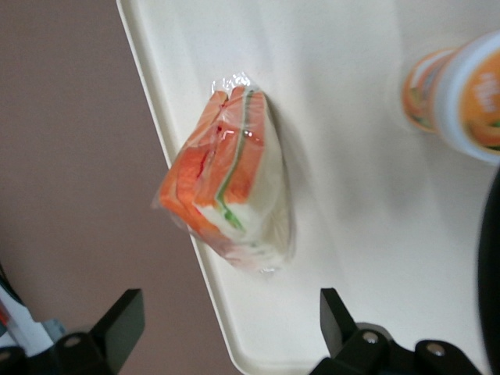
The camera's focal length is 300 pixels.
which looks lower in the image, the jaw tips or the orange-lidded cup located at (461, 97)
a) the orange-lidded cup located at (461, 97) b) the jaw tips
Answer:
b)
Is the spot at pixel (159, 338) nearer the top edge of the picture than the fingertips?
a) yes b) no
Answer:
b)
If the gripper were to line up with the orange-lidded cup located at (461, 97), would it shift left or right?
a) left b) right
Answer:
b)
